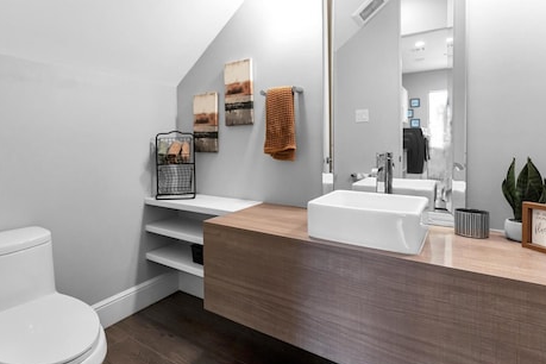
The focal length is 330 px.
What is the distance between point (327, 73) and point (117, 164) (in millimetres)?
1381

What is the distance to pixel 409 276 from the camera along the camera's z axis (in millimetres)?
1120

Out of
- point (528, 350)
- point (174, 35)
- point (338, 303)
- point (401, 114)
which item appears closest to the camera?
point (528, 350)

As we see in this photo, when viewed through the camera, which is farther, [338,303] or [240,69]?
[240,69]

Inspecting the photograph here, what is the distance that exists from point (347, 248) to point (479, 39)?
1.03 m

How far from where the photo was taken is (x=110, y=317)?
6.50 ft

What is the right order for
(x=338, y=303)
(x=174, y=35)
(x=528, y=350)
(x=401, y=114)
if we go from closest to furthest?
(x=528, y=350), (x=338, y=303), (x=401, y=114), (x=174, y=35)

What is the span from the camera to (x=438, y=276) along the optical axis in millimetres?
1081

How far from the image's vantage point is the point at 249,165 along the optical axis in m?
2.08

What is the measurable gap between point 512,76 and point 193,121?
175 cm

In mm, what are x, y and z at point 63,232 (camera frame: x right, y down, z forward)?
(-1180, 283, 1731)

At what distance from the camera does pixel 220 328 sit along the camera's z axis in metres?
2.02

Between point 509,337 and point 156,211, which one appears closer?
point 509,337

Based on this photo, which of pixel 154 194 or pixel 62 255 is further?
pixel 154 194

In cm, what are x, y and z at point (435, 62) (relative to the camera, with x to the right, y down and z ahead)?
(71, -53, 151)

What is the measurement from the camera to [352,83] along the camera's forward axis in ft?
5.61

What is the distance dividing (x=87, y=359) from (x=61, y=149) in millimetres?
1102

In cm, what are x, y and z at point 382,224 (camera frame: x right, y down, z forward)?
(36, 14, 118)

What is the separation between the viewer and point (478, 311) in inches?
40.9

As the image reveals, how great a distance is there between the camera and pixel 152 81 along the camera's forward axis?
2.13 meters

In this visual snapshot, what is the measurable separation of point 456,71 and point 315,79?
2.12 ft

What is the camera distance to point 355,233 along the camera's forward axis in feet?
4.02

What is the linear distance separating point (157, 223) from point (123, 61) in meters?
1.11
